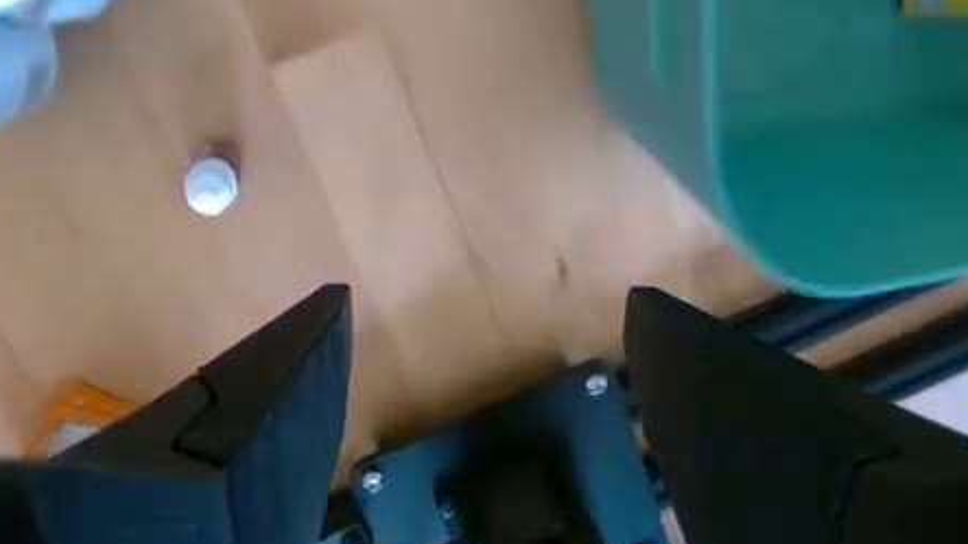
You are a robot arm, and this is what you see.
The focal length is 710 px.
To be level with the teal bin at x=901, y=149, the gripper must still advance 0.183 m.
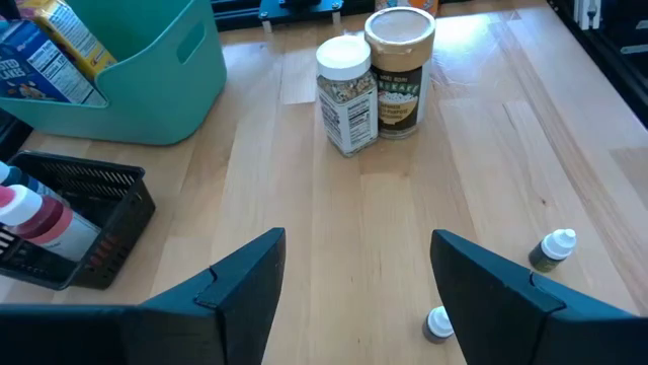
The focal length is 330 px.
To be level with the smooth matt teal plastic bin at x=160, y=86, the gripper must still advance 0.237 m.
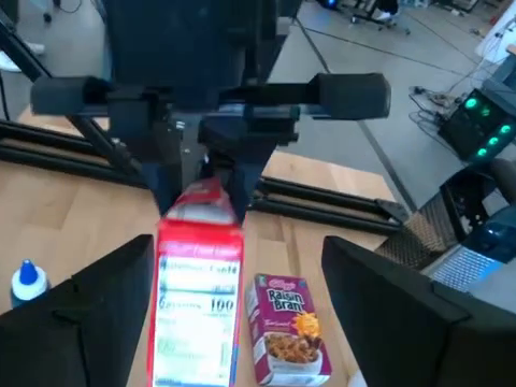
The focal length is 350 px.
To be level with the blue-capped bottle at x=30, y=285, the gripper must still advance 0.159 m.
